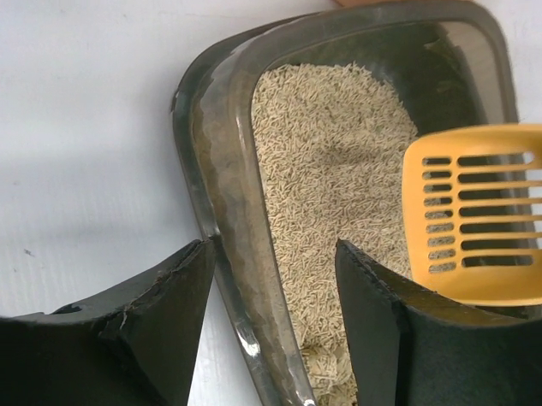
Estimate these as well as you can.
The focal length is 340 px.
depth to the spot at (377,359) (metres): 0.09
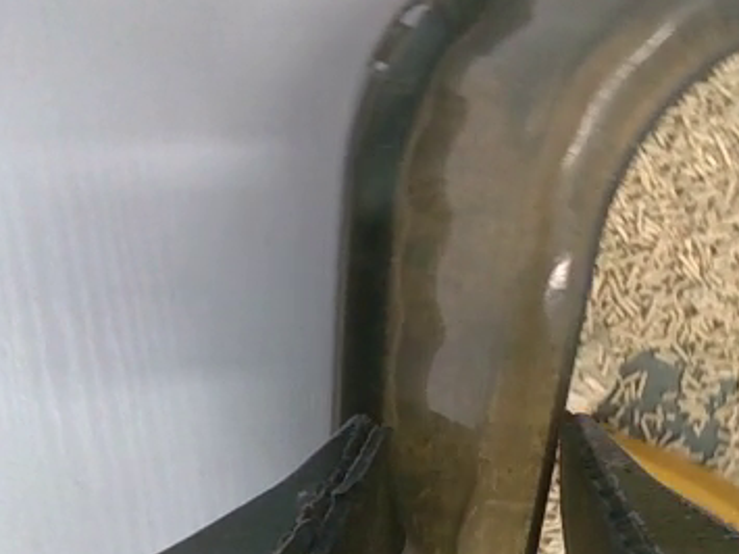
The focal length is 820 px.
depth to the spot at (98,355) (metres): 0.21
